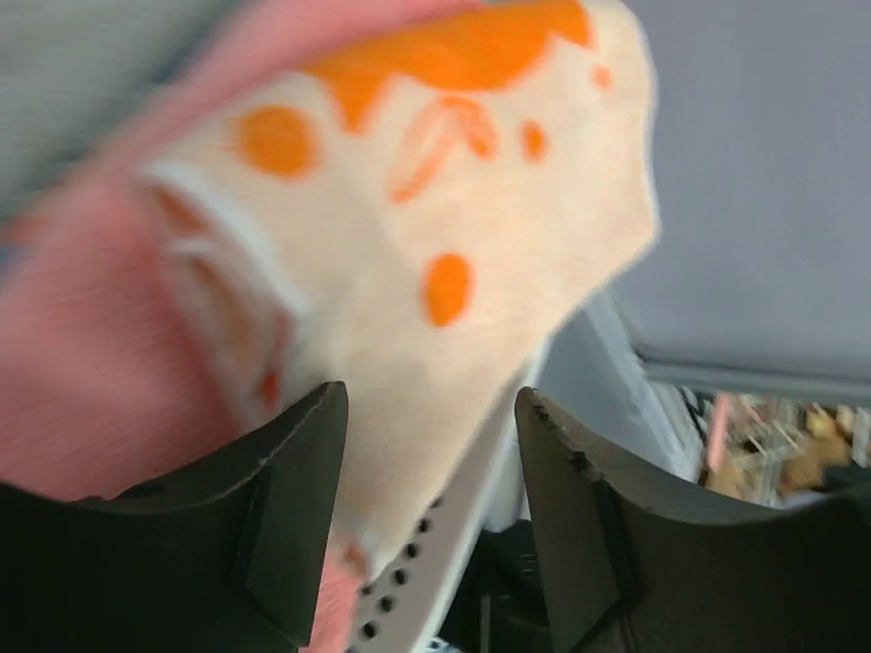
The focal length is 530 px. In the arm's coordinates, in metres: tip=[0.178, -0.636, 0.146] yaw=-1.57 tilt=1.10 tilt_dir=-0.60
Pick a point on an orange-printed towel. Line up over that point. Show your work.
Orange-printed towel: at (422, 196)
Spot straight below the gripper: (392, 394)
Error right in the image ≈ 0.005 m
Error up in the image ≈ 0.059 m
Image right, in the arm's axes = (cos(yaw), sin(yaw)) = (cos(-1.57), sin(-1.57)) = (0.001, -1.000)
Image up, in the arm's axes = (-sin(yaw), cos(yaw)) = (1.000, 0.001)
Move = error right × image right + error up × image up = 0.005 × (0.001, -1.000) + 0.059 × (1.000, 0.001) = (0.059, -0.005) m
Target = tip + move = (0.178, -0.636) + (0.059, -0.005) = (0.237, -0.641) m
Length of the move = √(0.059² + (-0.005)²) = 0.059 m
Lined up to begin with (within 0.02 m)? 0.059 ≥ 0.02, so no
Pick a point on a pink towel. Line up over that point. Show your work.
Pink towel: at (89, 427)
Spot straight below the gripper: (392, 394)
Error right in the image ≈ -0.077 m
Error up in the image ≈ 0.000 m
Image right, in the arm's axes = (cos(yaw), sin(yaw)) = (cos(-1.57), sin(-1.57)) = (0.001, -1.000)
Image up, in the arm's axes = (-sin(yaw), cos(yaw)) = (1.000, 0.001)
Move = error right × image right + error up × image up = -0.077 × (0.001, -1.000) + 0.000 × (1.000, 0.001) = (0.000, 0.077) m
Target = tip + move = (0.178, -0.636) + (0.000, 0.077) = (0.178, -0.559) m
Length of the move = √(0.000² + 0.077²) = 0.077 m
Lined up to begin with (within 0.02 m)? 0.077 ≥ 0.02, so no
